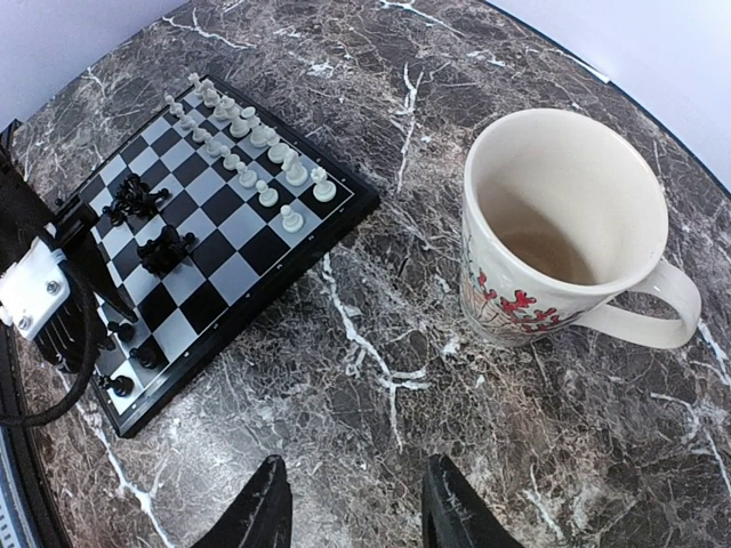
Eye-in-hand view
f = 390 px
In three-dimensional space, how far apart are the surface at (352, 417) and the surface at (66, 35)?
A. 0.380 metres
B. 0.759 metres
B.
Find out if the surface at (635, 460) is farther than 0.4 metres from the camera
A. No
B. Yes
A.
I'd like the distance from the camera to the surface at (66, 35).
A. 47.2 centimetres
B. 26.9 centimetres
A.
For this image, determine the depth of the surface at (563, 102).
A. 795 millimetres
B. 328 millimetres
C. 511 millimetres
B.
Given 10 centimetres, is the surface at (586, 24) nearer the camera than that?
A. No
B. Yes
A.
